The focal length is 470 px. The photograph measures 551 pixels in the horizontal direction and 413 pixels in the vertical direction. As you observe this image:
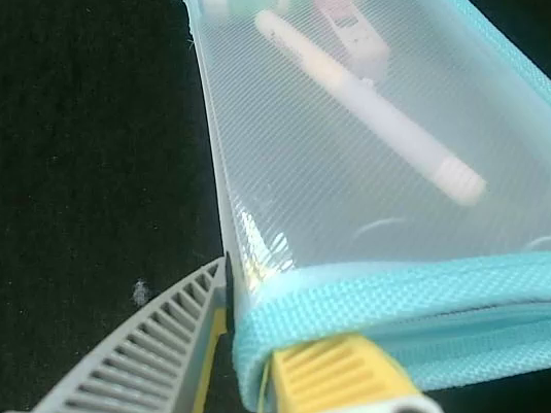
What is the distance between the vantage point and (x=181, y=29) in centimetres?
28.3

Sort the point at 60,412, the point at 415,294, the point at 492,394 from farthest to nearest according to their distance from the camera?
the point at 492,394
the point at 415,294
the point at 60,412

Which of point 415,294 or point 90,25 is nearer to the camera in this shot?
point 415,294

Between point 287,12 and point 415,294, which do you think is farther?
point 287,12

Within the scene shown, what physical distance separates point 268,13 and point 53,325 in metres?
0.213

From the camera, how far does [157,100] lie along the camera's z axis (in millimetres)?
270

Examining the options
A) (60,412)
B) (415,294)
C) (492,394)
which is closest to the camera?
(60,412)

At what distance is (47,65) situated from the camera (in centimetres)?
27.4

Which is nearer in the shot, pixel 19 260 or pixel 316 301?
pixel 316 301

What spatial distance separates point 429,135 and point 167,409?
0.644 feet

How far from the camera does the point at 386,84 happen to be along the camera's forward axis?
0.252 meters

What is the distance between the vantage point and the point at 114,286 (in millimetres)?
255

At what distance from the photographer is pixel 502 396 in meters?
0.241

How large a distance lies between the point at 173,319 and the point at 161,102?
188mm

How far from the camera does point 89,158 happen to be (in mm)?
264

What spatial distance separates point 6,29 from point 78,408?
0.900 ft

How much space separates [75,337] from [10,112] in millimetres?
132

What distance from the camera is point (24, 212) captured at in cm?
26.1

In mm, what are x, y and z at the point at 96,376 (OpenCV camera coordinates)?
(-34, 32, 89)

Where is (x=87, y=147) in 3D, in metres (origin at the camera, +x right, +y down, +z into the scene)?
(-0.106, -0.033, 0.265)

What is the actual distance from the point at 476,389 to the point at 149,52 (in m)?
0.259

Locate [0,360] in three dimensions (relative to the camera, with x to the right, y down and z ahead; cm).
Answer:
(-14.4, 8.1, 24.8)

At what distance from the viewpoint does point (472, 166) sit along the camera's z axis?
23.1 centimetres
